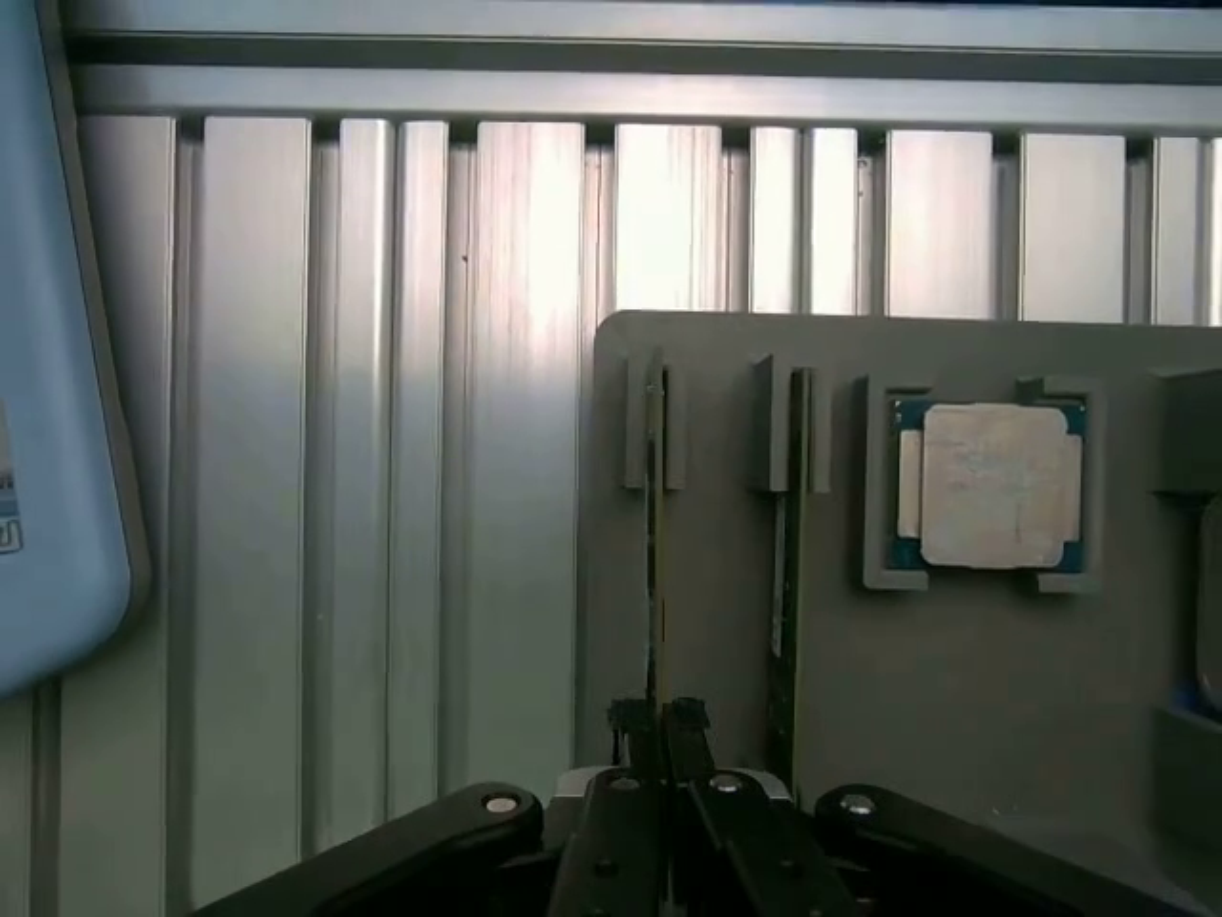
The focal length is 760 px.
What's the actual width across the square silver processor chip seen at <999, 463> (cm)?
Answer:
4.1 centimeters
